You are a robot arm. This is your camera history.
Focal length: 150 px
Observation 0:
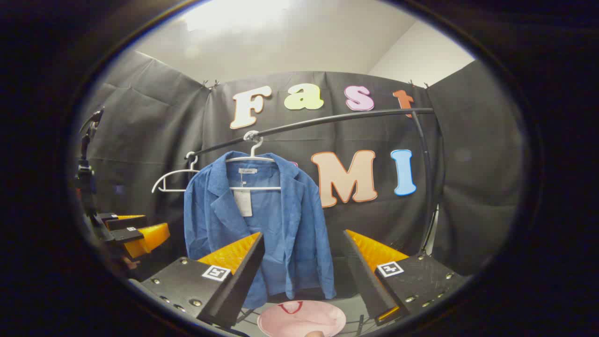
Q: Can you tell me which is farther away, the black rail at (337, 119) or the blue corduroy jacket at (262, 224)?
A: the blue corduroy jacket
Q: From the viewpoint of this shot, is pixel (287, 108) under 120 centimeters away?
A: yes
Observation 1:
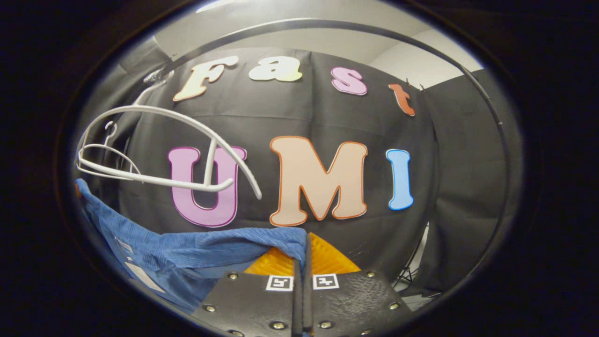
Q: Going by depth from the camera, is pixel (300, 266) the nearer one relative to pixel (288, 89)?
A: yes
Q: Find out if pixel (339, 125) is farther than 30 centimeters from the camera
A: yes
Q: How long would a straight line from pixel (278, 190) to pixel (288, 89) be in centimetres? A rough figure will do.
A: 43 centimeters
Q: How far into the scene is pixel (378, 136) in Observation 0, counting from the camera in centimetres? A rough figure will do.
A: 76 centimeters
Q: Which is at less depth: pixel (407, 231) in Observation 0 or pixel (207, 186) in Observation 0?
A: pixel (207, 186) in Observation 0
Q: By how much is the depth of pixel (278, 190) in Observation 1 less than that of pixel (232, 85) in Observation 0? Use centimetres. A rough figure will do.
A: 40 centimeters
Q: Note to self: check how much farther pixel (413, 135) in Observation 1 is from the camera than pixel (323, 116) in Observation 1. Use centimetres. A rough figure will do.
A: 11 centimeters
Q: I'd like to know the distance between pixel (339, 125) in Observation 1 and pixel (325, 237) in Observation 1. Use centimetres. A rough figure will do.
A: 45 centimeters
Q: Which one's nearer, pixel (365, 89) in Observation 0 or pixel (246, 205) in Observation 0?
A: pixel (246, 205) in Observation 0
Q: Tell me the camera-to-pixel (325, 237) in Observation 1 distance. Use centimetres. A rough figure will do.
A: 44 centimeters
